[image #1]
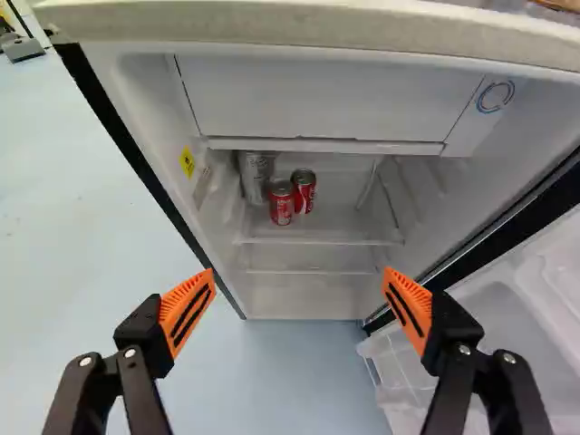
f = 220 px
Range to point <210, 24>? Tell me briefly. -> Approximately 131mm.
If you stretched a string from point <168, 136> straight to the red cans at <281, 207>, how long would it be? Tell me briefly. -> Best guess: 269mm.
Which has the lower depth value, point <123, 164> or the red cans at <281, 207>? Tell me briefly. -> Looks like the red cans at <281, 207>.
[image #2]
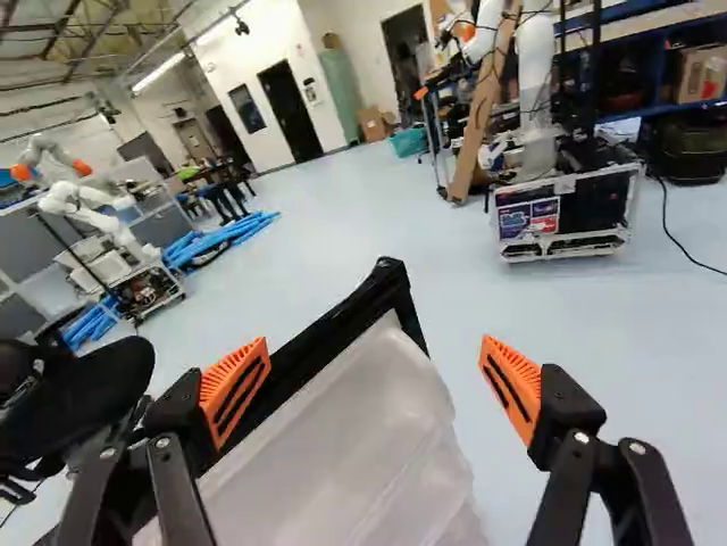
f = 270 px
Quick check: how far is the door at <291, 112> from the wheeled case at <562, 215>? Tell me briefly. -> Roughly 7097mm.
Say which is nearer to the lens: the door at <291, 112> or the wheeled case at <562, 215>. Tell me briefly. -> The wheeled case is nearer.
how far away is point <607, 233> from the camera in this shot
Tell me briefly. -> Roughly 1194mm.
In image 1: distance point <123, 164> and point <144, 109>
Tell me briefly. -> About 1358mm.
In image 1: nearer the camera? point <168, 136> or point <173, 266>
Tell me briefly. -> Pretty sure it's point <168, 136>.
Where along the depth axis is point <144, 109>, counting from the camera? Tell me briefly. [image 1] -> Depth: 194mm.
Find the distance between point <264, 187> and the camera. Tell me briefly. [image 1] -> Roughly 515mm from the viewpoint.
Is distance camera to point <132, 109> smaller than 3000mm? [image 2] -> nope
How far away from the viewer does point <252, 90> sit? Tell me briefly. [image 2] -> About 6381mm from the camera.
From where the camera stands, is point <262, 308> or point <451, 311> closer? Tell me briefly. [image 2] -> Should be point <451, 311>.
